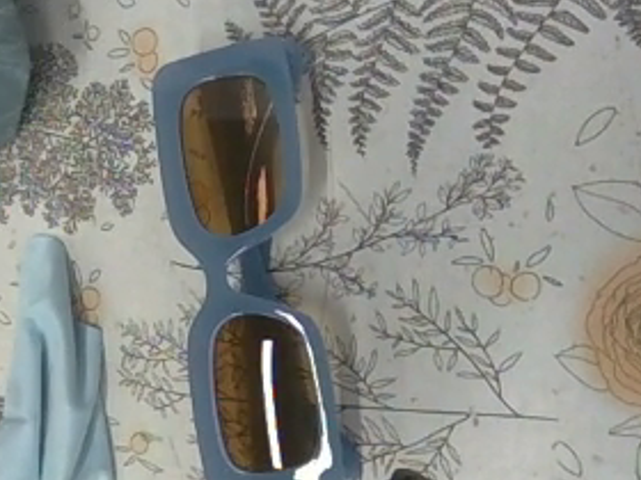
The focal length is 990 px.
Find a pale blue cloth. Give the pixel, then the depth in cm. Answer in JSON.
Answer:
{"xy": [49, 478], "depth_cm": 36.4}

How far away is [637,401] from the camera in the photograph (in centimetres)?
28.5

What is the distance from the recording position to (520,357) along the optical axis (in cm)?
29.8

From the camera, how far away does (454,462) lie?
0.306 m

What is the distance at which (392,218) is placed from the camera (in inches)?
12.50

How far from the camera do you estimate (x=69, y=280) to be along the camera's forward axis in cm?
37.6

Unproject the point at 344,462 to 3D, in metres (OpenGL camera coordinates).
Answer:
(0.007, -0.069, -0.311)

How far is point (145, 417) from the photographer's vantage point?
35.9 cm

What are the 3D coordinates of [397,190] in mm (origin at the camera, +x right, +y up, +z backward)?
(21, 14, -317)

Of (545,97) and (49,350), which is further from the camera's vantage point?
(49,350)

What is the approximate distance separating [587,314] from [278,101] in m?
0.108

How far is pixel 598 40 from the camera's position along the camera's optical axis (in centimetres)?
29.3

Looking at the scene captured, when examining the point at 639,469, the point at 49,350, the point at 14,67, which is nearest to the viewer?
the point at 639,469

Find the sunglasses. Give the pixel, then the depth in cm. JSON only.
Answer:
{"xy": [252, 282], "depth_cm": 31.9}

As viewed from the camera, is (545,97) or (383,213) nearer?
(545,97)

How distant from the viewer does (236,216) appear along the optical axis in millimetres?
313

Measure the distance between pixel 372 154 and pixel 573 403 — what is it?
0.095 meters

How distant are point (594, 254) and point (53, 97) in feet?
0.674

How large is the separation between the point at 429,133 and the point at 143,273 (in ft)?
0.374
